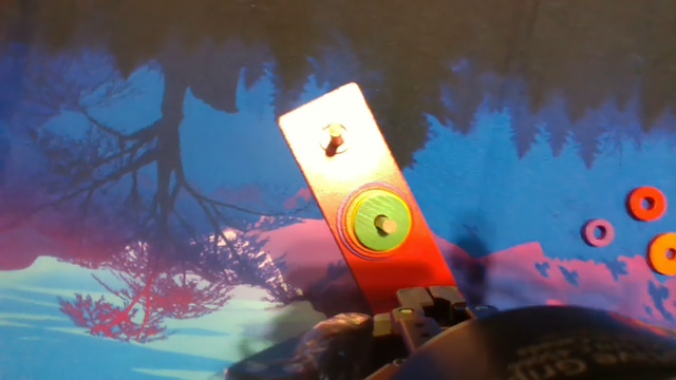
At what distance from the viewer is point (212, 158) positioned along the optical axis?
0.323m

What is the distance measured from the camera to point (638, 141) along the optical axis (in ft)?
1.095

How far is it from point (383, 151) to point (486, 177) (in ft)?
0.241

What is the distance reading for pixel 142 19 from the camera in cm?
32.3

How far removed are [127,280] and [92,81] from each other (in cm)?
13.5

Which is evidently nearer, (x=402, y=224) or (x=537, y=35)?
(x=402, y=224)

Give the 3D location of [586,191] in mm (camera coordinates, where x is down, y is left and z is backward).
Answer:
(-1, -167, -332)

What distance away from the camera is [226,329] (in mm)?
324

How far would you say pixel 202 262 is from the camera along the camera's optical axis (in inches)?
12.71

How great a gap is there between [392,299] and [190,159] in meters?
0.165

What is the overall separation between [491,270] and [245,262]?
168mm

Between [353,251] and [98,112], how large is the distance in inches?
7.64

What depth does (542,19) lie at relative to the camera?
33.1 centimetres

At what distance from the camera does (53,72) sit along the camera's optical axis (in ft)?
1.052

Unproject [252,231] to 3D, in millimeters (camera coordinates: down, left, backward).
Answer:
(26, 62, -324)

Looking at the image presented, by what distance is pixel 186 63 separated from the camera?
1.060 feet

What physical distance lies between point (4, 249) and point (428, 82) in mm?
306

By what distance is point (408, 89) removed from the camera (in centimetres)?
32.8

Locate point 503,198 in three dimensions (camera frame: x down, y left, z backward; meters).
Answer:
(0.004, -0.109, -0.330)

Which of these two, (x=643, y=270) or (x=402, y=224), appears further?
(x=643, y=270)
